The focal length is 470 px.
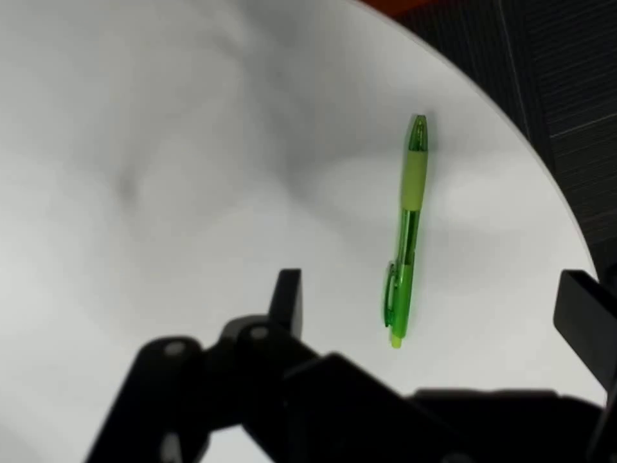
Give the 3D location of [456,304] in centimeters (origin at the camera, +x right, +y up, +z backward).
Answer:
(9.0, -4.5, -28.3)

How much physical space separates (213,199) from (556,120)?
1.014 meters

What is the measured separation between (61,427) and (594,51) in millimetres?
1136

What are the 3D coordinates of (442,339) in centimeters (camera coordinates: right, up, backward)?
(8.5, -6.8, -29.2)

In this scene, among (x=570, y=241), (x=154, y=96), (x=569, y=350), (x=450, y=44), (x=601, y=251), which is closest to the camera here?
(x=154, y=96)

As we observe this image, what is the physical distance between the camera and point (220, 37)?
0.744 ft

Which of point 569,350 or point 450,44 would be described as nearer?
point 569,350

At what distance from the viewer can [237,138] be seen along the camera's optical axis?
24.6cm

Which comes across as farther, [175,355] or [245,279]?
[245,279]

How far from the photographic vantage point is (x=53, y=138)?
0.250 m

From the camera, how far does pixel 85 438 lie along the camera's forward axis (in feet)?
1.074

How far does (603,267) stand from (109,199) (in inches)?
50.54

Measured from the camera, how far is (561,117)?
1030 mm

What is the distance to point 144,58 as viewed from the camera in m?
0.232

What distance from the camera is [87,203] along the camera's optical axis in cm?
26.3

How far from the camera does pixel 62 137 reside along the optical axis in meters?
0.249

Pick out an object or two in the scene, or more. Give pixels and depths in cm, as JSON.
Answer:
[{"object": "round white table", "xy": [84, 289], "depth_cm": 28.4}, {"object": "bright-green pen", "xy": [408, 238], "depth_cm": 24.4}]

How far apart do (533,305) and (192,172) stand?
8.51 inches
